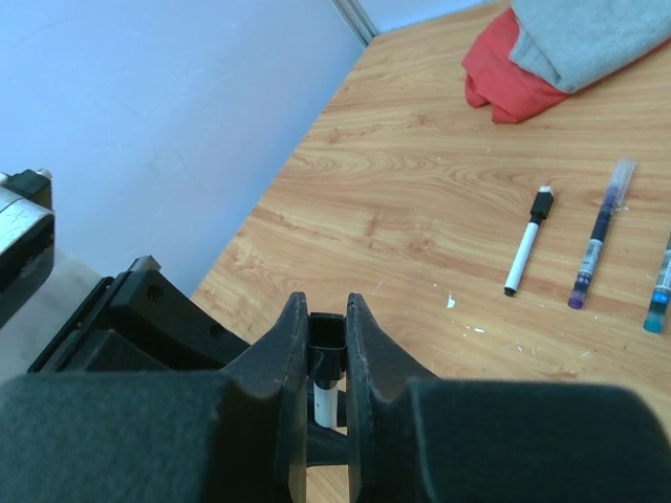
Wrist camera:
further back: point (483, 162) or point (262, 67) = point (262, 67)
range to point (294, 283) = 55.9 centimeters
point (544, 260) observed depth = 34.9 centimeters
